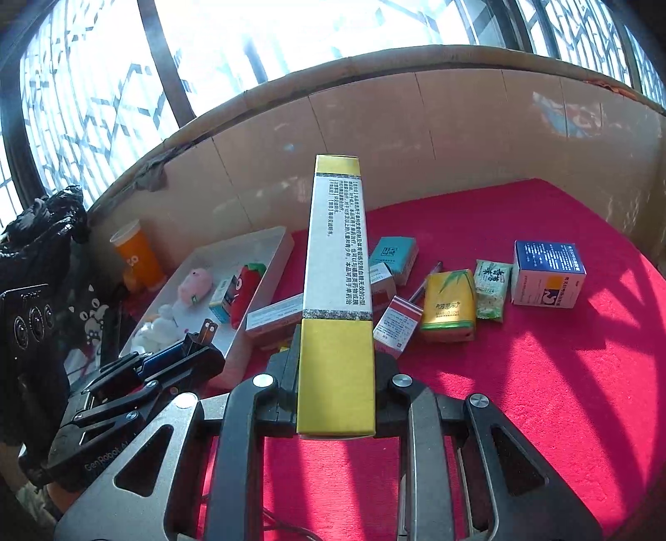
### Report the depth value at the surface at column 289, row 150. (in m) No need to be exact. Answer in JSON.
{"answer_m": 0.43}

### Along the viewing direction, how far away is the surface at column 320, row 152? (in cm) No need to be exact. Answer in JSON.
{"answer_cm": 43}

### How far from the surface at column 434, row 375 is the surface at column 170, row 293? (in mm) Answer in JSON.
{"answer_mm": 485}

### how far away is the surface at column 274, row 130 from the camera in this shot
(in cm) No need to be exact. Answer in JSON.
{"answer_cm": 41}

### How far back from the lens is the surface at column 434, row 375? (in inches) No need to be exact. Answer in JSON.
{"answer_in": 8}

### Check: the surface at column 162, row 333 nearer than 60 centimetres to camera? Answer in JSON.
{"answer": true}

